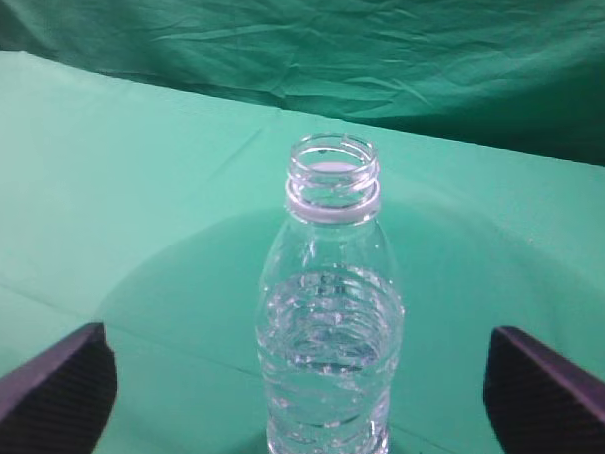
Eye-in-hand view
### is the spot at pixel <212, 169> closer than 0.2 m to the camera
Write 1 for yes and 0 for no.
0

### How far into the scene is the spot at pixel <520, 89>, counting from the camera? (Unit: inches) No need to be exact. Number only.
20

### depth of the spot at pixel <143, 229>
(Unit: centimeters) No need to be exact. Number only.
41

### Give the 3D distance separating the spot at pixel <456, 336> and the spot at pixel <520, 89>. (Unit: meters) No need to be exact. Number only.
0.31

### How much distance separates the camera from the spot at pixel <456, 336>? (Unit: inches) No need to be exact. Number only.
13

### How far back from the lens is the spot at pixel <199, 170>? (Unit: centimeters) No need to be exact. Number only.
49

